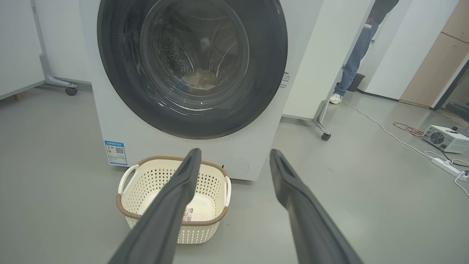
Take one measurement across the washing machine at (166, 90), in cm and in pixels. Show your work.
Physical span: about 59.1 cm
Opposite edges: (93, 90), (289, 90)
Span in pixels = 289 - 93 = 196 px
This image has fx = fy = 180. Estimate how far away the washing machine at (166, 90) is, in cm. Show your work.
Distance from the camera = focal length * physical span / span in pixels = 180 * 59.1 / 196 = 54.3 cm
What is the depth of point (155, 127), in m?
0.567
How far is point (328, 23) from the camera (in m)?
1.064
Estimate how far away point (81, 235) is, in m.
0.476
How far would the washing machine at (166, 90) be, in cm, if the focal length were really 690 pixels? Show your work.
Distance from the camera = focal length * physical span / span in pixels = 690 * 59.1 / 196 = 208.1 cm
